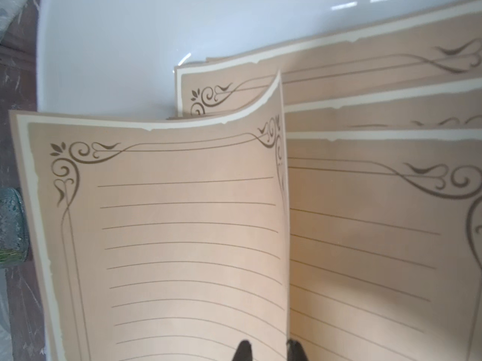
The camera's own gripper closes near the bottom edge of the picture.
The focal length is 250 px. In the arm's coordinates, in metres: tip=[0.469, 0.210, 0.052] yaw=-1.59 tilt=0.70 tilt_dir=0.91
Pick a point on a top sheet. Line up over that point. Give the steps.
Top sheet: at (187, 272)
Spot straight below the gripper: (315, 308)
Offset right in the picture ≈ -0.082 m
Offset up in the picture ≈ 0.005 m
Picture right, in the arm's axes = (cos(yaw), sin(yaw)) = (cos(-1.59), sin(-1.59)) = (-0.019, -1.000)
Picture up, in the arm's axes = (-sin(yaw), cos(yaw)) = (1.000, -0.019)
Move = offset right · picture right + offset up · picture up = -0.082 · (-0.019, -1.000) + 0.005 · (1.000, -0.019) = (0.007, 0.082) m
Target = tip + move = (0.469, 0.210) + (0.007, 0.082) = (0.476, 0.292) m
Distance to move = √(0.007² + 0.082²) = 0.082 m
Lined up before moving (within 0.02 m)? 0.082 ≥ 0.02, so no
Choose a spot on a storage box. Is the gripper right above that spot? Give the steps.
Storage box: at (149, 22)
Spot straight below the gripper: (315, 308)
Offset right in the picture ≈ -0.075 m
Offset up in the picture ≈ 0.134 m
Picture right, in the arm's axes = (cos(yaw), sin(yaw)) = (cos(-1.59), sin(-1.59)) = (-0.019, -1.000)
Picture up, in the arm's axes = (-sin(yaw), cos(yaw)) = (1.000, -0.019)
Move = offset right · picture right + offset up · picture up = -0.075 · (-0.019, -1.000) + 0.134 · (1.000, -0.019) = (0.135, 0.072) m
Target = tip + move = (0.469, 0.210) + (0.135, 0.072) = (0.604, 0.282) m
Distance to move = √(0.135² + 0.072²) = 0.153 m
Lined up (within 0.02 m)? 0.153 ≥ 0.02, so no
